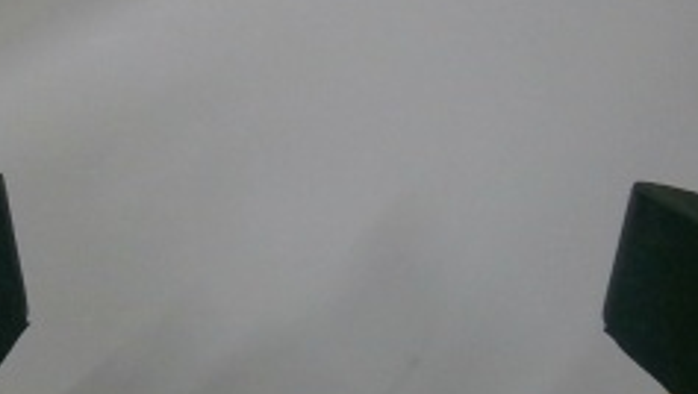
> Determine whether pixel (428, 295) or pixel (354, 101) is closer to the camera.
pixel (428, 295)
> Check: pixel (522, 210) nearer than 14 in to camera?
Yes
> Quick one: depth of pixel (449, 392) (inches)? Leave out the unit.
5.5
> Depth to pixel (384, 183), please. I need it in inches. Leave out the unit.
6.6
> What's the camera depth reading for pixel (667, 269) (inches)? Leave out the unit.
3.5
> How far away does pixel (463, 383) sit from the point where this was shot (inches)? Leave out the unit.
5.5
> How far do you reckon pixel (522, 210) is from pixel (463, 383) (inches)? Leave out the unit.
2.1
